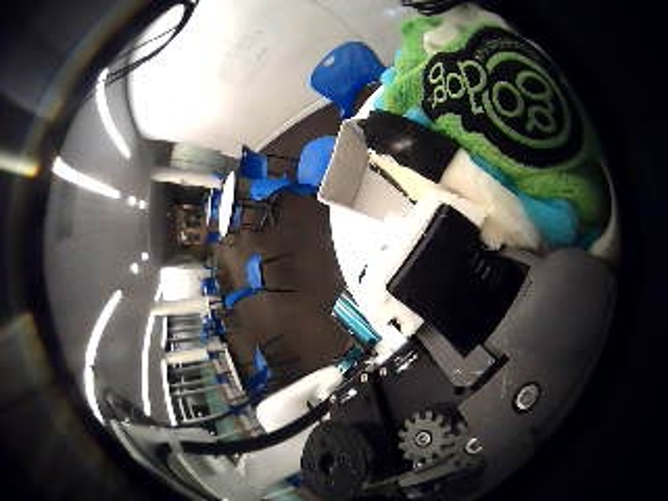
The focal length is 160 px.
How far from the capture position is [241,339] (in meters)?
3.746

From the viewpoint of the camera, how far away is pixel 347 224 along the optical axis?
1.740 ft

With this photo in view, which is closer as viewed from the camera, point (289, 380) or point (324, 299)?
point (324, 299)

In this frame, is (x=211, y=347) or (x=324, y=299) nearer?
(x=324, y=299)

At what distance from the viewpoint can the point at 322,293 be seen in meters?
1.778

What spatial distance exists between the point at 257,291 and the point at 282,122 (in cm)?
315.9

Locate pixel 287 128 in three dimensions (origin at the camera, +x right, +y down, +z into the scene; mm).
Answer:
(-952, -2496, 2757)

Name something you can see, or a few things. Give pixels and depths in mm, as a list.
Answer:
- white open box (351, 174): 428 mm

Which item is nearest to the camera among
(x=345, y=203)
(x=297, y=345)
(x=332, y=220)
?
(x=345, y=203)

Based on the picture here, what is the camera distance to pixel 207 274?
6062 mm

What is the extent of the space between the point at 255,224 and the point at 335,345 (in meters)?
2.734

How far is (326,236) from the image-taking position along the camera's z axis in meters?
1.787

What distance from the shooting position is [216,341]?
4958 mm

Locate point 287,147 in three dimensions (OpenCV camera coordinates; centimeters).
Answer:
(-86.5, -190.6, 264.4)

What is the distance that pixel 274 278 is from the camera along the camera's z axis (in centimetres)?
249.1

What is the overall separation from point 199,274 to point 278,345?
6269mm

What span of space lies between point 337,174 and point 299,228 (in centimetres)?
179.6

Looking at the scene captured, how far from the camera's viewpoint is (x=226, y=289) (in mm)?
4603
